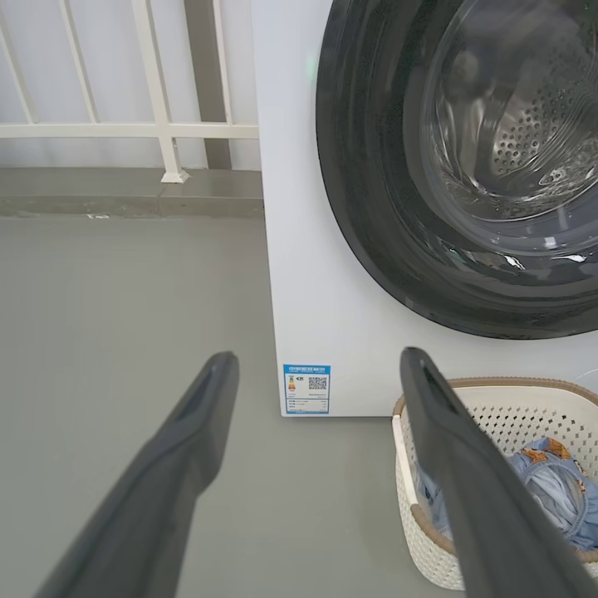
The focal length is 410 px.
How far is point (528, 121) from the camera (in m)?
0.412
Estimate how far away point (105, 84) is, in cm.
99.2
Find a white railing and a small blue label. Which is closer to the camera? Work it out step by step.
White railing: at (164, 129), depth: about 102.2 cm
Small blue label: at (308, 379), depth: about 54.8 cm
Comparison: 54.8 < 102.2
Closer: small blue label
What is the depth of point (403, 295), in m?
0.434
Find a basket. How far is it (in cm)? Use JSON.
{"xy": [526, 409], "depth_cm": 54.2}
